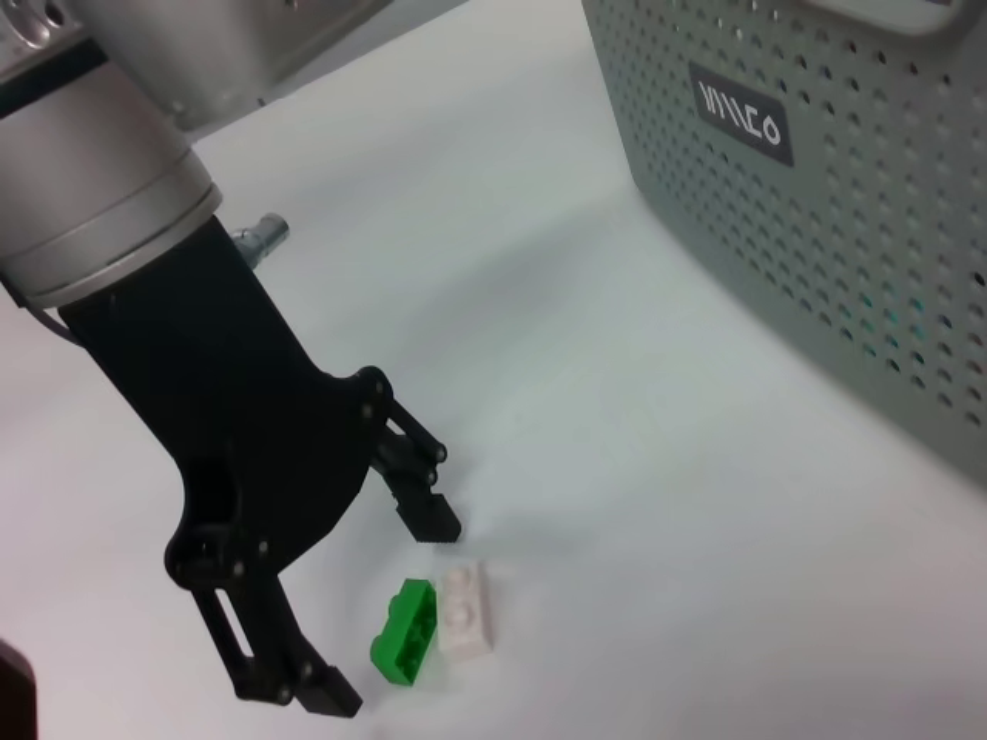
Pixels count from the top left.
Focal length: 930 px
| lens-to-white block at <466, 606> distance (cm) | 31 |
| true length of the green block at <404, 629> (cm) | 3 |
| Euclidean distance the white block at <466, 606> to the green block at <404, 629> (cm) | 2 |
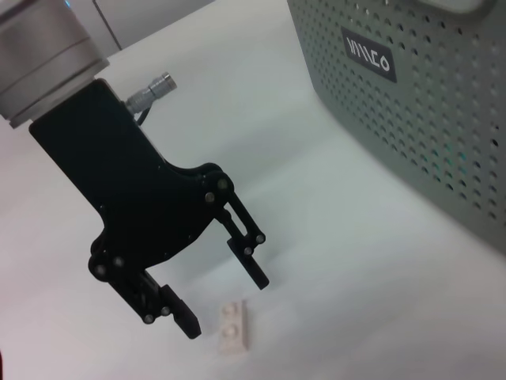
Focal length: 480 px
| lens-to-small pale flat block distance (cm) | 30 |
| true length of the small pale flat block (cm) | 3 |
